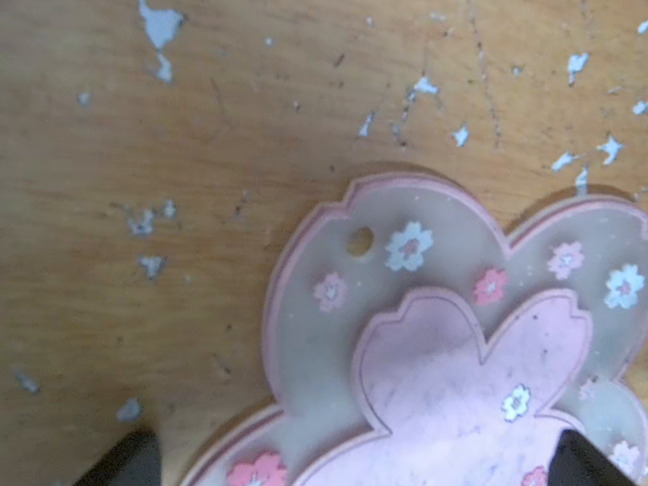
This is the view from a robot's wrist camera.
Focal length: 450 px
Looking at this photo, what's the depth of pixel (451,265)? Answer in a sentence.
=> The depth is 113 mm.
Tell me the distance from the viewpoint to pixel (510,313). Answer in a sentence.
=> The camera is 124 mm from pixel (510,313).
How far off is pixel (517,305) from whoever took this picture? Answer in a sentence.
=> I'd say 124 mm.
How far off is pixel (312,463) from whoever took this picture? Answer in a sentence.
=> I'd estimate 118 mm.
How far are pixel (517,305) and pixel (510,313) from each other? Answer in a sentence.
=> My estimate is 3 mm.
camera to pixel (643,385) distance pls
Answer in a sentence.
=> Its depth is about 155 mm.
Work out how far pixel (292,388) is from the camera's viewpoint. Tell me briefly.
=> About 109 mm from the camera.
